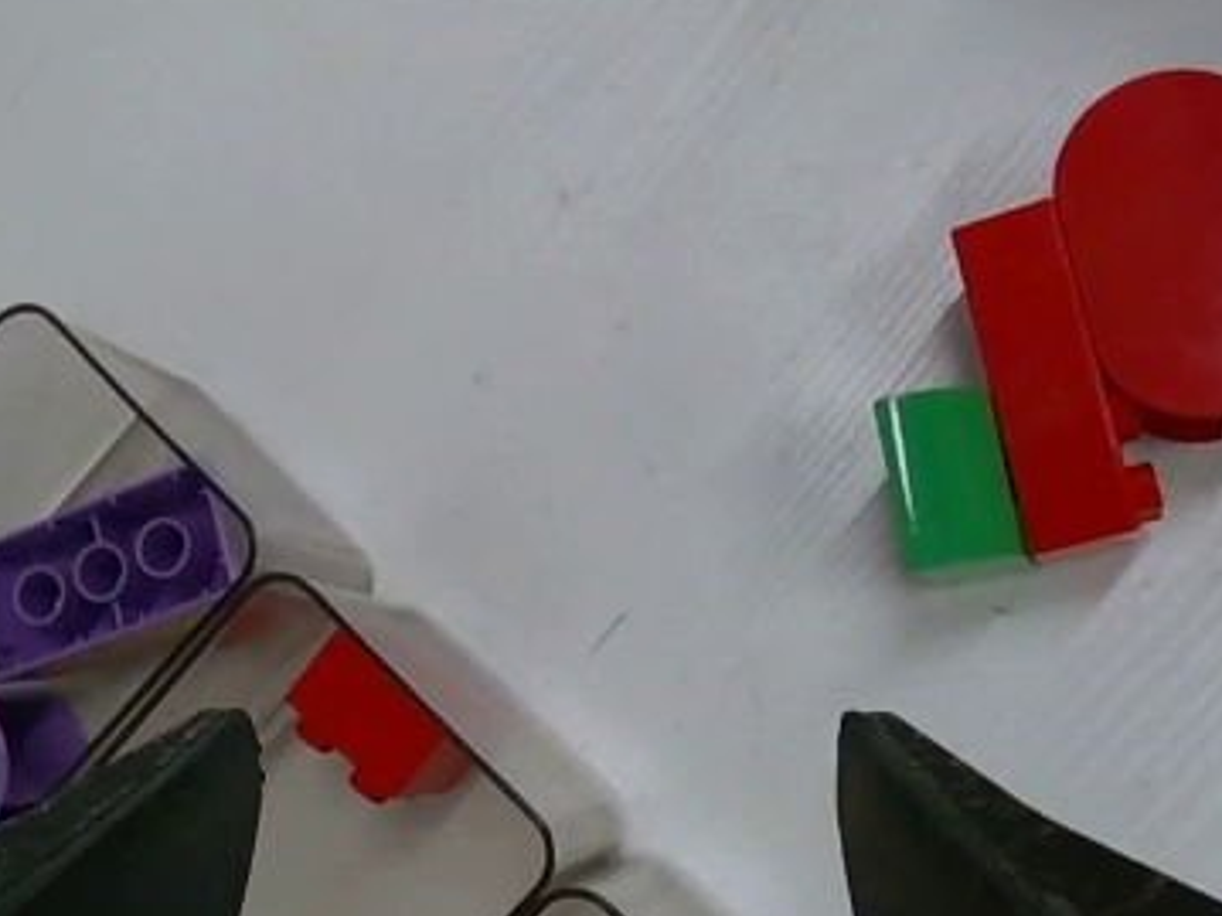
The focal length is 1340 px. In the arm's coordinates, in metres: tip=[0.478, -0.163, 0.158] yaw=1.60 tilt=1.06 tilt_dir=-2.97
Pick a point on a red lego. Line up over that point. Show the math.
Red lego: pixel (348, 696)
Going straight down, the gripper lands at: (721, 764)
Gap right in the image ≈ -0.069 m
Gap up in the image ≈ 0.014 m
Image right, in the arm's axes = (cos(yaw), sin(yaw)) = (cos(1.60), sin(1.60)) = (-0.029, 1.000)
Image up, in the arm's axes = (-sin(yaw), cos(yaw)) = (-1.000, -0.029)
Move = gap right * image right + gap up * image up = -0.069 * (-0.029, 1.000) + 0.014 * (-1.000, -0.029) = (-0.012, -0.069) m
Goal = tip + move = (0.478, -0.163) + (-0.012, -0.069) = (0.466, -0.232) m
Length of the move = sqrt((-0.012)^2 + (-0.069)^2) = 0.070 m
Lined up before the move (within 0.02 m)? 0.070 >= 0.02, so no
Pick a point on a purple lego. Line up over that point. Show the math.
Purple lego: pixel (137, 560)
Going straight down, the gripper lands at: (721, 764)
Gap right in the image ≈ -0.123 m
Gap up in the image ≈ 0.045 m
Image right, in the arm's axes = (cos(yaw), sin(yaw)) = (cos(1.60), sin(1.60)) = (-0.029, 1.000)
Image up, in the arm's axes = (-sin(yaw), cos(yaw)) = (-1.000, -0.029)
Move = gap right * image right + gap up * image up = -0.123 * (-0.029, 1.000) + 0.045 * (-1.000, -0.029) = (-0.041, -0.124) m
Goal = tip + move = (0.478, -0.163) + (-0.041, -0.124) = (0.437, -0.287) m
Length of the move = sqrt((-0.041)^2 + (-0.124)^2) = 0.131 m
Lined up before the move (within 0.02 m)? 0.131 >= 0.02, so no
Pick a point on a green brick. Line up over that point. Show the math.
Green brick: pixel (954, 498)
Going straight down, the gripper lands at: (721, 764)
Gap right in the image ≈ 0.048 m
Gap up in the image ≈ 0.046 m
Image right, in the arm's axes = (cos(yaw), sin(yaw)) = (cos(1.60), sin(1.60)) = (-0.029, 1.000)
Image up, in the arm's axes = (-sin(yaw), cos(yaw)) = (-1.000, -0.029)
Move = gap right * image right + gap up * image up = 0.048 * (-0.029, 1.000) + 0.046 * (-1.000, -0.029) = (-0.047, 0.047) m
Goal = tip + move = (0.478, -0.163) + (-0.047, 0.047) = (0.431, -0.116) m
Length of the move = sqrt((-0.047)^2 + 0.047^2) = 0.066 m
Lined up before the move (within 0.02 m)? 0.066 >= 0.02, so no
